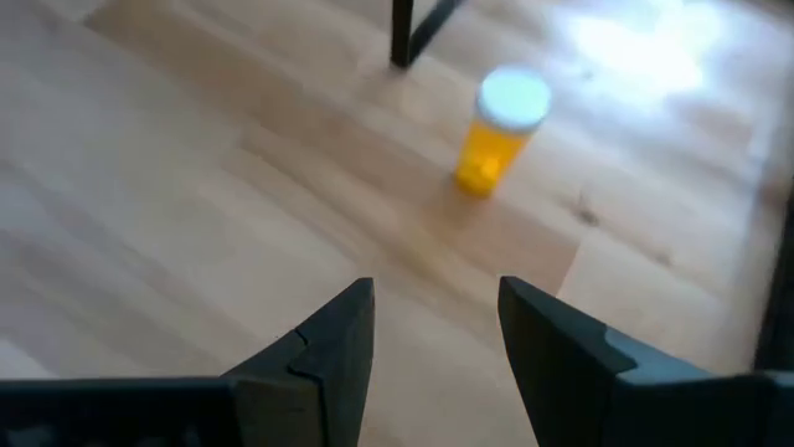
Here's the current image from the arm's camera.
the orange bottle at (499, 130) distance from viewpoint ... 145 mm
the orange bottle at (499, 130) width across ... 23 mm
